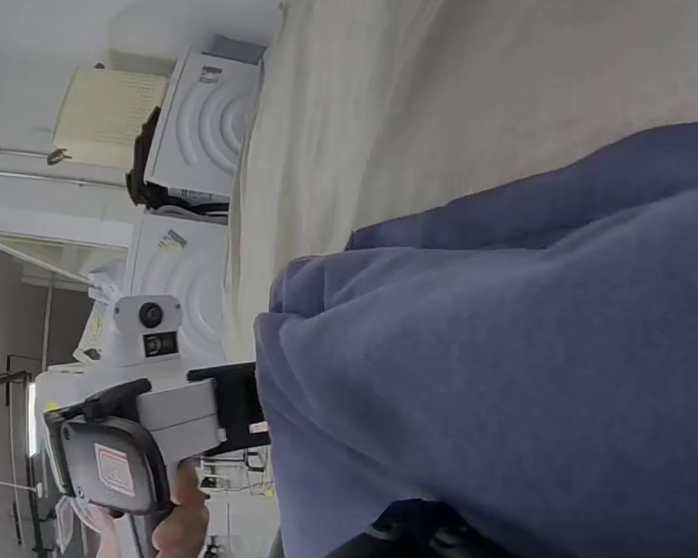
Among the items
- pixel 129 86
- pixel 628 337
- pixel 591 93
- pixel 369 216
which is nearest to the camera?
pixel 628 337

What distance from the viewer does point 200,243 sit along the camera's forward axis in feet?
4.774

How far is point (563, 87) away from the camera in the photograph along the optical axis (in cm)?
9.3

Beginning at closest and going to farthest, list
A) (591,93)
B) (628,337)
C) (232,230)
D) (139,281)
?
(628,337), (591,93), (232,230), (139,281)

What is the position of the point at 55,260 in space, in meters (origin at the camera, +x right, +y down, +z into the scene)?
(-2.169, -0.174, 2.806)

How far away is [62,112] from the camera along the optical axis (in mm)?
1541

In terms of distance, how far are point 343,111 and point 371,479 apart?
0.767ft

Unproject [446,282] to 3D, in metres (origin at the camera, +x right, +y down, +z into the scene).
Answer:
(0.022, 0.001, 0.097)

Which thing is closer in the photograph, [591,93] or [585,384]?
[585,384]

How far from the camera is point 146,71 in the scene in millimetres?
1860

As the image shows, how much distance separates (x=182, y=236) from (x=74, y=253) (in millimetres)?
2007

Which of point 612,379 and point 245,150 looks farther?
point 245,150

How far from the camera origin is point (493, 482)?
0.075 m

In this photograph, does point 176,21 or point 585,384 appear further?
point 176,21

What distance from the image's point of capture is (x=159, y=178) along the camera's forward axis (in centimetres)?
143.0

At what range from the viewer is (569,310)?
0.065 m

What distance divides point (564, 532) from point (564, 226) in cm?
6.3

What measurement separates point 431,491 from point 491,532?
0.020m

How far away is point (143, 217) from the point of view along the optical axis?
4.677ft

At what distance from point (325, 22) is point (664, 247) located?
457mm

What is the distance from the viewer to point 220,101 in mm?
1528

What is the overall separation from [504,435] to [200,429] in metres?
0.203

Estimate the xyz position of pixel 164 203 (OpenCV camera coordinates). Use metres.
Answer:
(-0.672, -0.279, 1.508)
